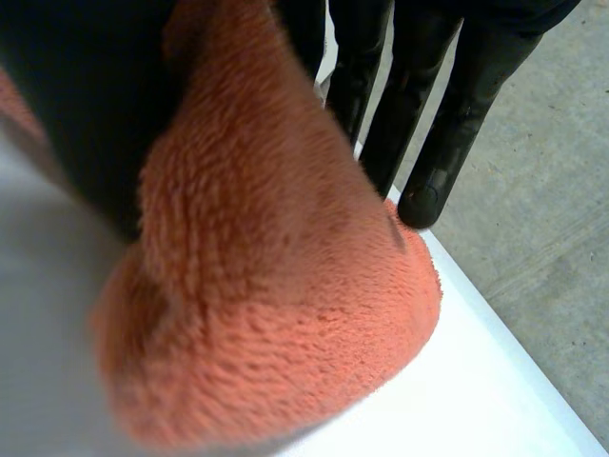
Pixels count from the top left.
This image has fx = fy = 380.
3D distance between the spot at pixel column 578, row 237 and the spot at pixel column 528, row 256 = 6.7 centimetres
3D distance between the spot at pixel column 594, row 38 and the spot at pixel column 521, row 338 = 45.7 centimetres
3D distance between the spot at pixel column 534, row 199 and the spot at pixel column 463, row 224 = 10.7 centimetres
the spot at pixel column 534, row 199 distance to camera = 56.2 centimetres
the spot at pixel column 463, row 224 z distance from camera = 61.9 centimetres
